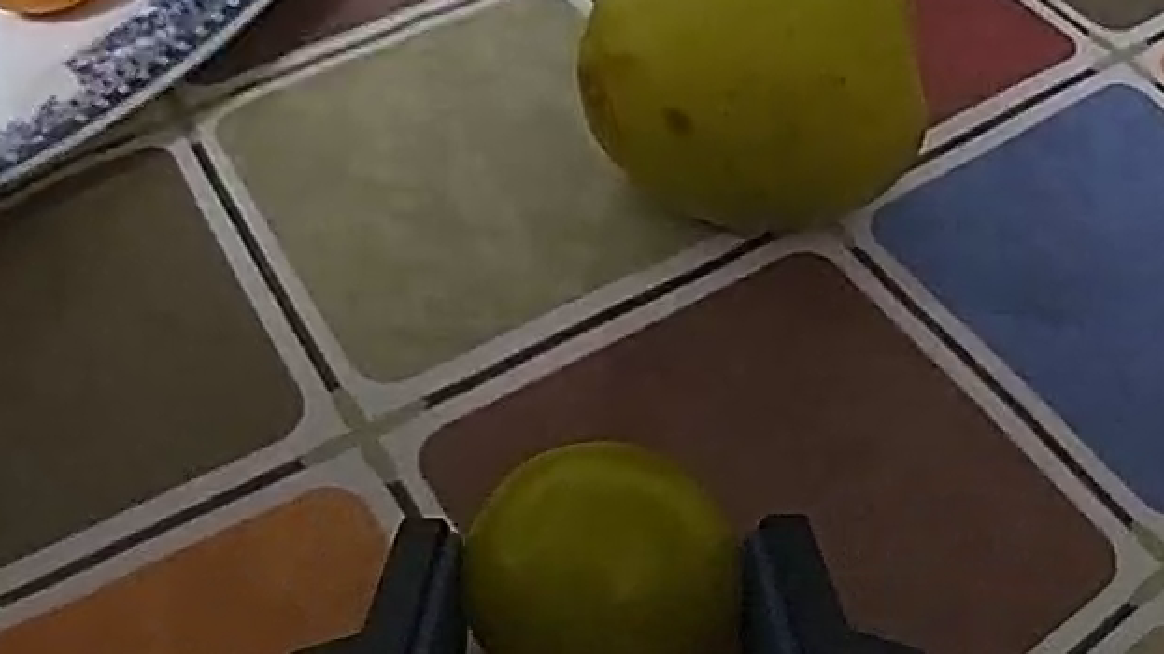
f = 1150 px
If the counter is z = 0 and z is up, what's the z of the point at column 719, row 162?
24 millimeters.
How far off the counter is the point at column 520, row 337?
0 millimeters.
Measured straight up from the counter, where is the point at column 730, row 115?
31 millimeters.
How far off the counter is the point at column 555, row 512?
25 millimeters.
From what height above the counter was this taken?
130 millimeters.
